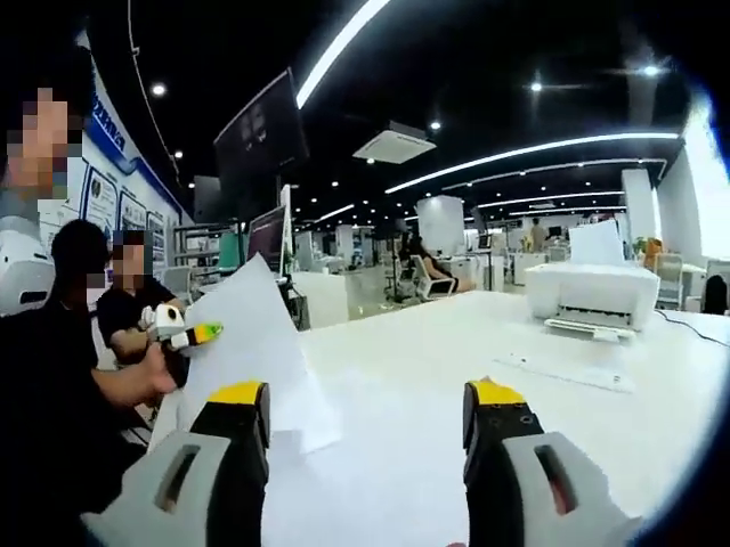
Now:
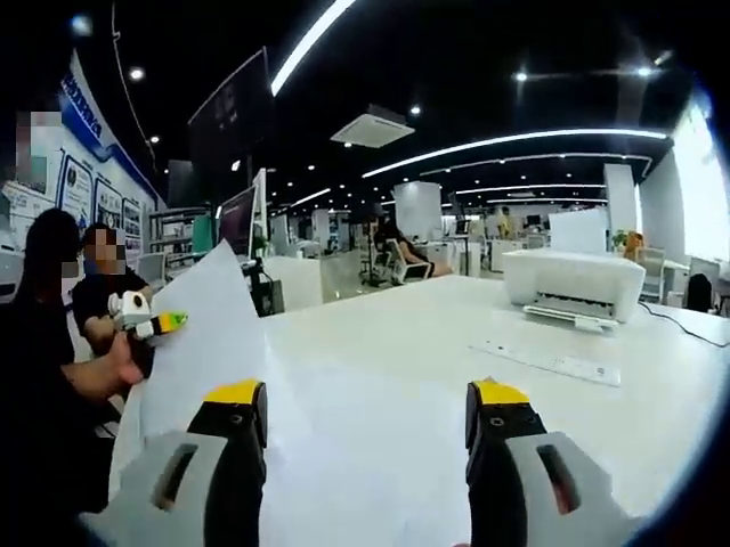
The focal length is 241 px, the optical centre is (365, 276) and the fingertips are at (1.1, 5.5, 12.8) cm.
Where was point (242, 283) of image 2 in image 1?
[279, 298]
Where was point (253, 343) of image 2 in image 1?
[288, 355]
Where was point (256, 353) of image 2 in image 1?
[290, 365]
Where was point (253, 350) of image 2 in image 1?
[288, 361]
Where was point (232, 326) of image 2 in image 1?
[267, 338]
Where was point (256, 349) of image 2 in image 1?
[290, 360]
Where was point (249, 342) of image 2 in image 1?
[284, 354]
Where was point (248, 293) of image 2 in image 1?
[285, 307]
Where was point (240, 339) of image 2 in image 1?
[275, 350]
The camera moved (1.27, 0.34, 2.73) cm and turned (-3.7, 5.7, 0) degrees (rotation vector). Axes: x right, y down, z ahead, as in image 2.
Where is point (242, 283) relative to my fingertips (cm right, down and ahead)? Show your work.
Same point in image 1: (279, 298)
Lens distortion: too large to triangulate
Depth by eye ≈ 30.7 cm
Right of the camera ≈ -17.4 cm
Down from the camera ≈ 0.9 cm
From the fingertips = (right, down, depth) - fingertips = (-17.4, 0.9, 30.7) - (1.1, 5.5, 12.8) = (-18.5, -4.6, 17.9) cm
Between the fingers? no
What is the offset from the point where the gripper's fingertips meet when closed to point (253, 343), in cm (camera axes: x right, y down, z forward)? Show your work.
Same point in image 1: (288, 355)
Lens distortion: too large to triangulate
Depth by eye ≈ 28.4 cm
Right of the camera ≈ -14.8 cm
Down from the camera ≈ 8.9 cm
From the fingertips = (right, down, depth) - fingertips = (-14.8, 8.9, 28.4) - (1.1, 5.5, 12.8) = (-15.9, 3.4, 15.6) cm
Between the fingers? no
